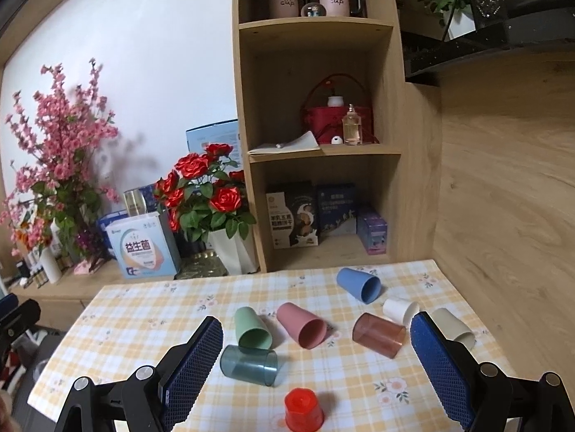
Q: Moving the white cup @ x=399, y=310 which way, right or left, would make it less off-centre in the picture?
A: left
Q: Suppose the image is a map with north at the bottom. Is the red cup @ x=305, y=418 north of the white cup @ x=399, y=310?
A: yes
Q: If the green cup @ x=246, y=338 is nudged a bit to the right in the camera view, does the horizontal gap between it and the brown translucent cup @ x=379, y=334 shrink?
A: yes
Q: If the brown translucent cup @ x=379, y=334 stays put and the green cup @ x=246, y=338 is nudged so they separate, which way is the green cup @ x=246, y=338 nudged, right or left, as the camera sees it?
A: left
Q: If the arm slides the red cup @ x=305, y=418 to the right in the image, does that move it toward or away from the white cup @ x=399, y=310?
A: toward
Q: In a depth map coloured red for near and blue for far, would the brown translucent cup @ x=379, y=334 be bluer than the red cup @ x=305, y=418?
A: yes
